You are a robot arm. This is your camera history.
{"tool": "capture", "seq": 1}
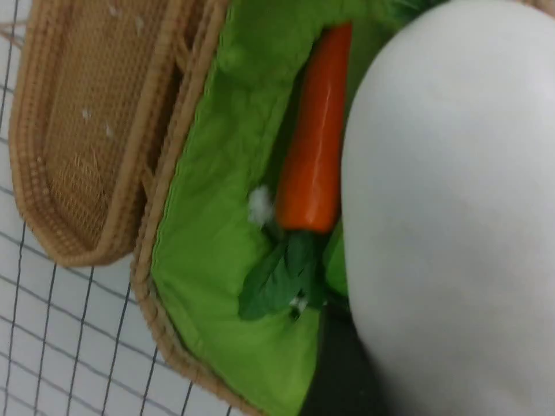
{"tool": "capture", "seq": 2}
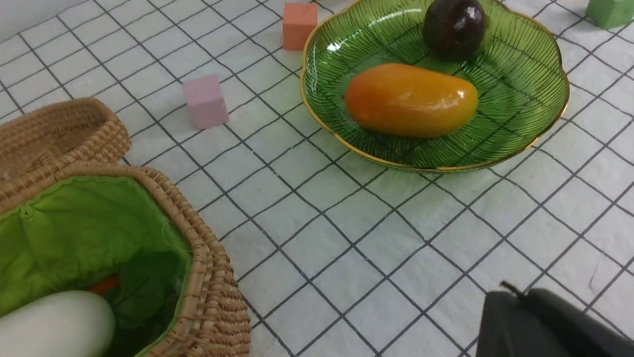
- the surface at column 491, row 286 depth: 0.422 m
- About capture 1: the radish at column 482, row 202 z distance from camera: 0.078 m
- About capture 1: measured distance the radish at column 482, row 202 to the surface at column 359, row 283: 0.027 m
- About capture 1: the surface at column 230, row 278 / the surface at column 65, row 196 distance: 0.159 m
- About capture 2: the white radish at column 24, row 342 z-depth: 0.314 m
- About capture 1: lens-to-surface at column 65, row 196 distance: 0.396 m
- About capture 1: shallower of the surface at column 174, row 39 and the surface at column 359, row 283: the surface at column 359, row 283
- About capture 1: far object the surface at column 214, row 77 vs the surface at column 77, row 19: the surface at column 77, row 19
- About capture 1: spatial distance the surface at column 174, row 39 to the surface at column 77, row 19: 0.139 m
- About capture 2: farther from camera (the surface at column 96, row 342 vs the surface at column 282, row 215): the surface at column 282, row 215
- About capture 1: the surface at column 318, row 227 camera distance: 0.309 m
